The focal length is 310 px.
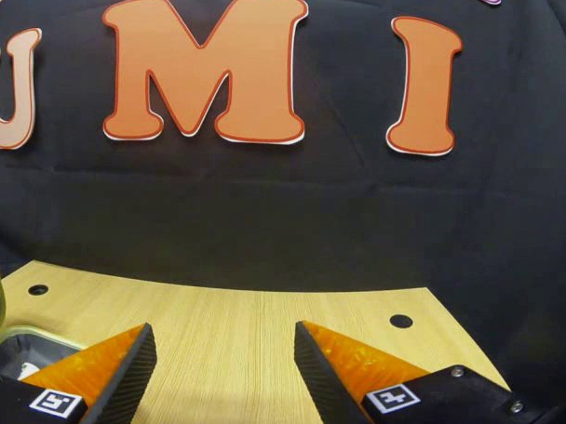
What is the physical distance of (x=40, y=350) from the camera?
0.312 m

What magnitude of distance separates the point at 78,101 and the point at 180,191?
0.904ft

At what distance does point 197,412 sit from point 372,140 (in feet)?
1.826

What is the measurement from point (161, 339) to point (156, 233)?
238mm

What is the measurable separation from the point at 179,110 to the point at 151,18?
0.199 m

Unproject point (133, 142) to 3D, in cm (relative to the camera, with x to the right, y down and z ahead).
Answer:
(-25.6, -13.8, 46.2)

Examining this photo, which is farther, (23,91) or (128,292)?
(128,292)

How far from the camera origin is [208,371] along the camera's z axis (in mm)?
408

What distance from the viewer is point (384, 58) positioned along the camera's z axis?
42.9cm

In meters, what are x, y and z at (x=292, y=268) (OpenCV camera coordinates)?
(0.023, 0.133, 0.618)

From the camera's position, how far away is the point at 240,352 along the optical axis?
463mm

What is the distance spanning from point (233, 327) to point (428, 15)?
772mm

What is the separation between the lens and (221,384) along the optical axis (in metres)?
0.384

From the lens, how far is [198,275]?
614 millimetres

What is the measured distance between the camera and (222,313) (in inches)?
22.22

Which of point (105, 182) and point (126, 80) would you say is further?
point (105, 182)

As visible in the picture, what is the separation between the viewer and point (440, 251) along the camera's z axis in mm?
626

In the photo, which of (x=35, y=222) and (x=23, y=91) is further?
(x=35, y=222)

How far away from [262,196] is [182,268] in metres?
0.252

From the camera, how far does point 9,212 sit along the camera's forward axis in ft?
1.631

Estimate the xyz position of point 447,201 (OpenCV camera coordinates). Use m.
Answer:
(0.351, -0.021, 0.564)
